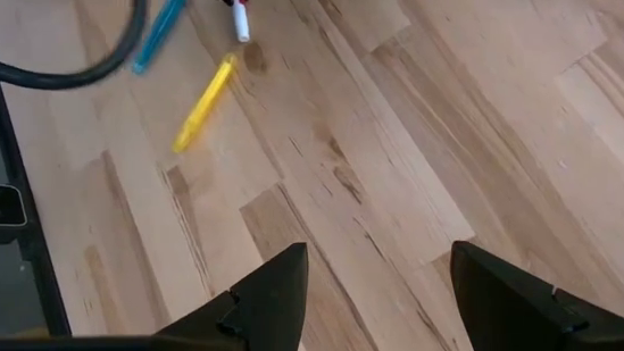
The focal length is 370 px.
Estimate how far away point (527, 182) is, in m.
0.217
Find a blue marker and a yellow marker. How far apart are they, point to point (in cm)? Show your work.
Blue marker: at (166, 18), depth ~ 31.6 cm
Yellow marker: at (204, 106), depth ~ 28.8 cm
Gap in the image plane ~ 9.4 cm
Depth gap = 31.6 - 28.8 = 2.8 cm
Total distance = sqrt(gap in the image plane**2 + depth gap**2) = sqrt(9.4**2 + 2.8**2) = 9.8 cm
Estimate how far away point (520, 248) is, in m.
0.213
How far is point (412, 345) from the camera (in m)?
0.223
